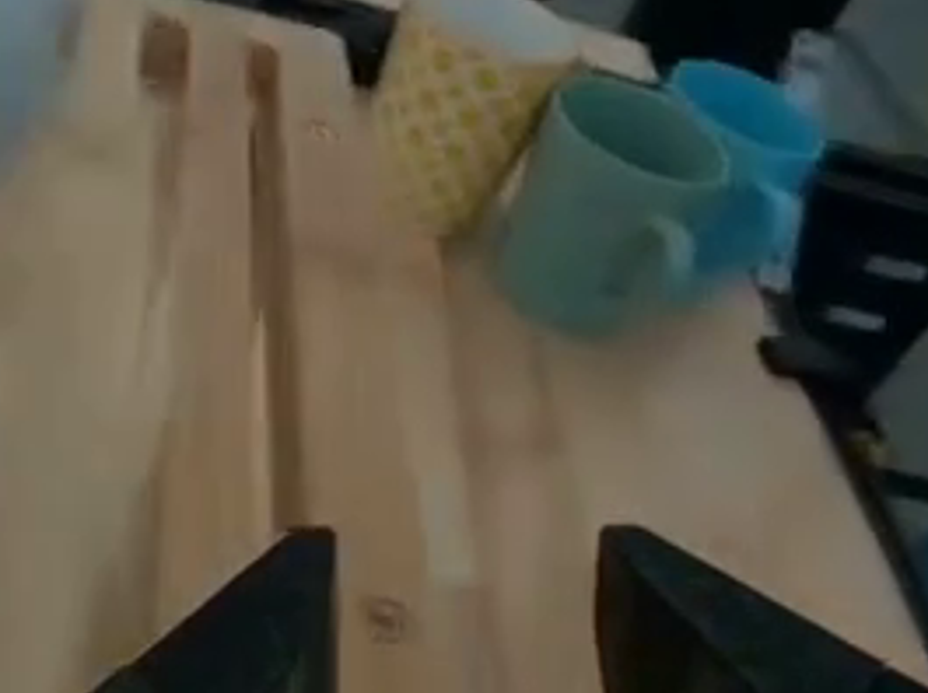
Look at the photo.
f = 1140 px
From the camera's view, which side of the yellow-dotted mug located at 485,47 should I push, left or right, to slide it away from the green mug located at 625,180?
Right
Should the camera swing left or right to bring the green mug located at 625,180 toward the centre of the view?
Right
